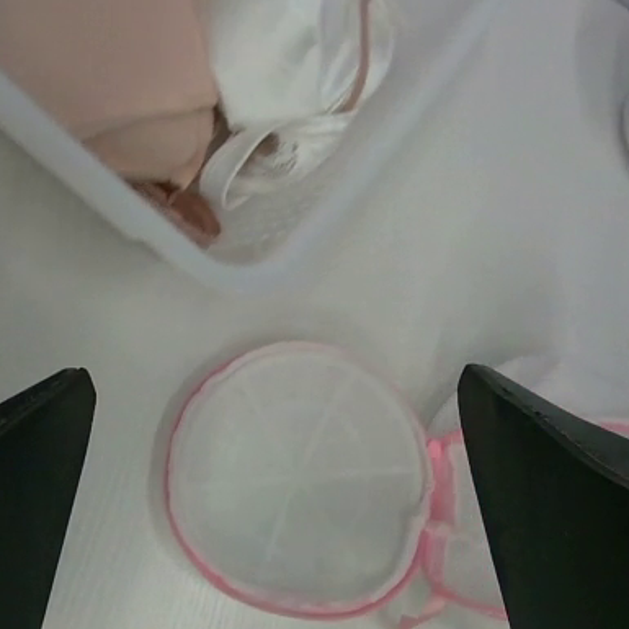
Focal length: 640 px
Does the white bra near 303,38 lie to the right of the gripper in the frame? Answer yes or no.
Yes
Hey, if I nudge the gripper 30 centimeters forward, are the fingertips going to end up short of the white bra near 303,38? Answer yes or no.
No
